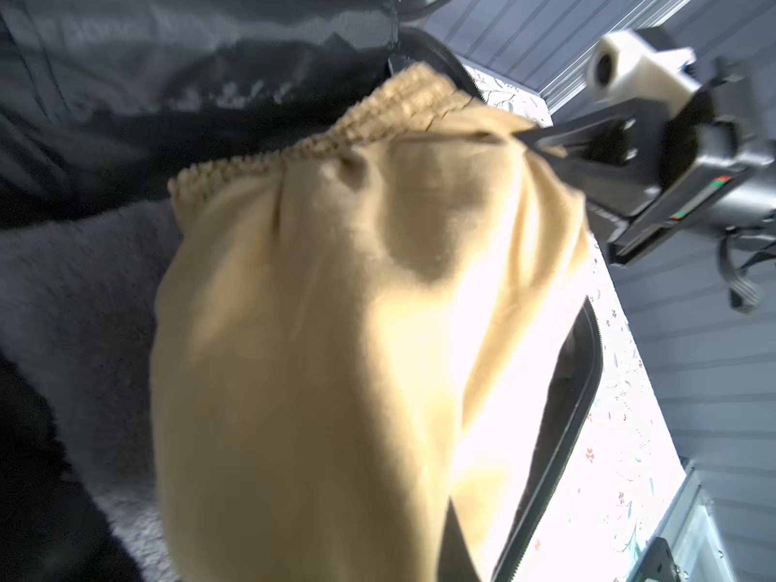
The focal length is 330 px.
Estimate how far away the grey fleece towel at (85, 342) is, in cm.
12.5
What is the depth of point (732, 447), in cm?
55.6
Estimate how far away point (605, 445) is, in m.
0.45
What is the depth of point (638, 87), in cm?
21.4
